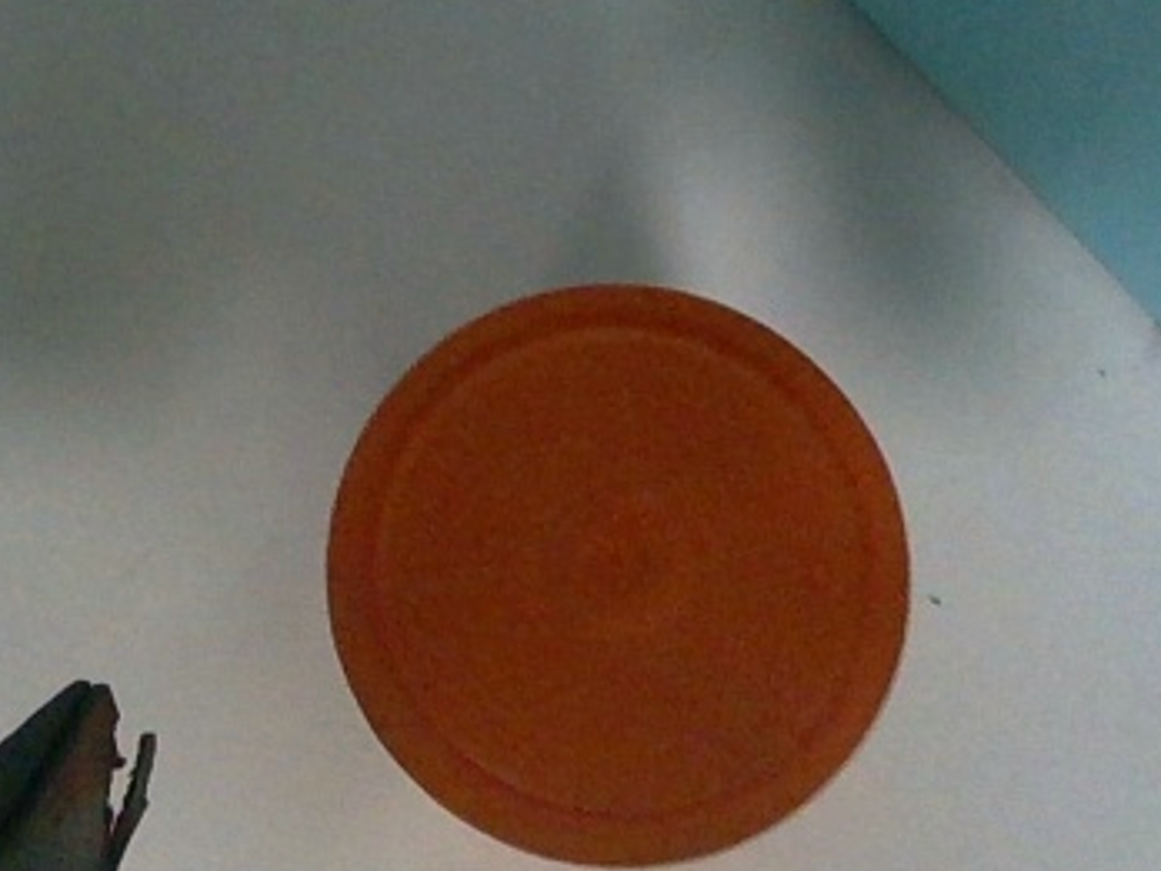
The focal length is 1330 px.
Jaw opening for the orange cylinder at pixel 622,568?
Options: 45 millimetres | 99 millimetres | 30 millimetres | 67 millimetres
45 millimetres
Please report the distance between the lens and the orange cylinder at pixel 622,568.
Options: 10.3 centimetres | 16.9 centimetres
10.3 centimetres
